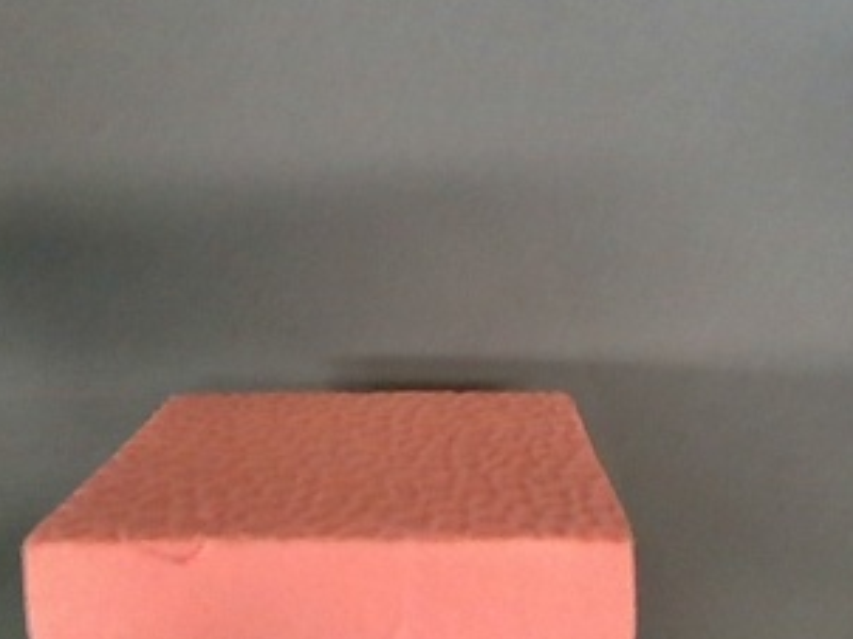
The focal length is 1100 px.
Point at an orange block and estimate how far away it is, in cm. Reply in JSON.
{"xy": [334, 589], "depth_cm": 10.6}
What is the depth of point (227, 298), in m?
0.19
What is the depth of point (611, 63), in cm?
17.6
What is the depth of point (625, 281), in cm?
18.2
